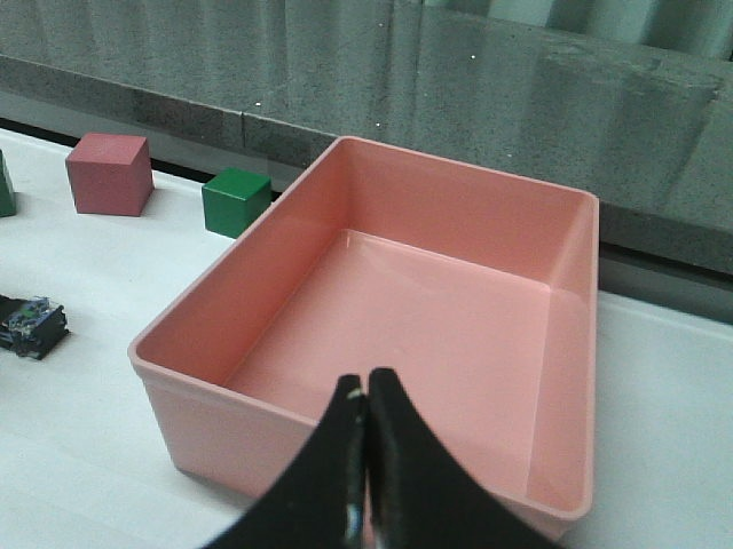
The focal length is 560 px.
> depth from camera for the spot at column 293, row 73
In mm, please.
661
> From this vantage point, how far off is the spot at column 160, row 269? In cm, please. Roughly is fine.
51
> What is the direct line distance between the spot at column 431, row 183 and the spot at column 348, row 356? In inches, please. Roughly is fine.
7
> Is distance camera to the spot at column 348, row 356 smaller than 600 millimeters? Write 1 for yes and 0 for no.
1
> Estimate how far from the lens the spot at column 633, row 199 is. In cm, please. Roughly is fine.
51
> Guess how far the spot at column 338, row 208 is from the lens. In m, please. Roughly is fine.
0.55
